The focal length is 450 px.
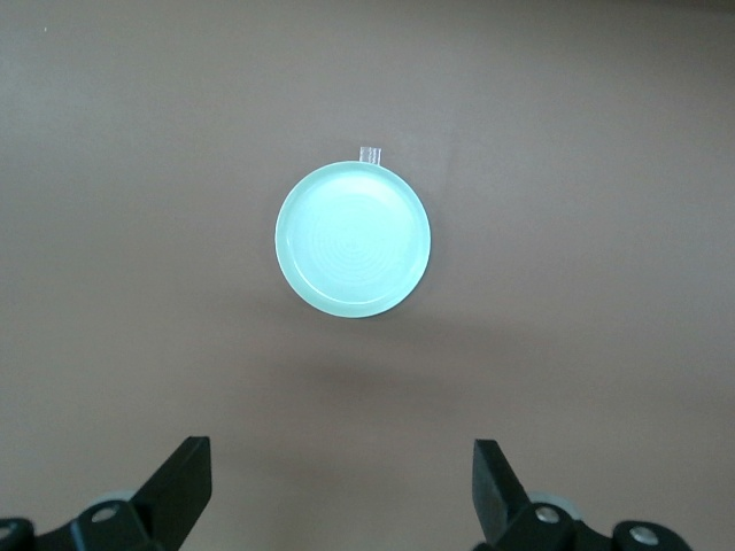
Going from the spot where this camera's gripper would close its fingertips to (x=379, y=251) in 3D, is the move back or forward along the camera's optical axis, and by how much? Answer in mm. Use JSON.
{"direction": "forward", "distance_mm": 379}

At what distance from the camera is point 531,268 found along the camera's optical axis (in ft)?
1.754

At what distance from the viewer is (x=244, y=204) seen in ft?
1.803

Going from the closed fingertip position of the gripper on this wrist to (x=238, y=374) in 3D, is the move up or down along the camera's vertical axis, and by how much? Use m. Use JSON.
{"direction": "down", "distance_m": 0.061}

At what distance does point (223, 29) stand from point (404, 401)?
50.4 cm

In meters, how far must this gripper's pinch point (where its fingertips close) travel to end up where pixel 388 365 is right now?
0.404

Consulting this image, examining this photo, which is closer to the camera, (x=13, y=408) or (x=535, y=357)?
(x=535, y=357)

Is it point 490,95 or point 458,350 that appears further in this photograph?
point 458,350

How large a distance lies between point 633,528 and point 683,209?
53.3 cm

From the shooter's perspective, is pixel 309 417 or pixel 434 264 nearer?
pixel 434 264

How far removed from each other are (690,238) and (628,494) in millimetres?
329

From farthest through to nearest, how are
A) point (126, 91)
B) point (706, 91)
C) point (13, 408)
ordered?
point (13, 408) > point (126, 91) > point (706, 91)

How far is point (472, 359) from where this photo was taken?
555 millimetres

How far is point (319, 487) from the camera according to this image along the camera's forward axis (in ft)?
1.949

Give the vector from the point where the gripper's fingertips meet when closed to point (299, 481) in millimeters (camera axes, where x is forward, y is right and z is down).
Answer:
(431, -86, 208)

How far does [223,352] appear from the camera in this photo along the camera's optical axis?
0.578 m

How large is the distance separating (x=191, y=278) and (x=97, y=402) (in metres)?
0.224

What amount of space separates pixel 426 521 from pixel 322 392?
0.225 m

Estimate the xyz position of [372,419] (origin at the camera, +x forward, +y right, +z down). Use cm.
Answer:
(57.6, 0.2, 18.0)

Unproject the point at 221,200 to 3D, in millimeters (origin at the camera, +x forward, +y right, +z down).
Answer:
(551, -186, -99)

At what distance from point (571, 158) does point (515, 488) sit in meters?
0.484

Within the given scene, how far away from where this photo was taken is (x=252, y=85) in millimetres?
529

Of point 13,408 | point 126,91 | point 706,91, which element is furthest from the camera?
point 13,408

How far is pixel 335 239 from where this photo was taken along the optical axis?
0.545 metres

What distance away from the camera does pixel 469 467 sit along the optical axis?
0.575 m

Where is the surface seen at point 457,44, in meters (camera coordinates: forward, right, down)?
(0.506, 0.099, -0.270)

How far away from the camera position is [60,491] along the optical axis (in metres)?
0.623
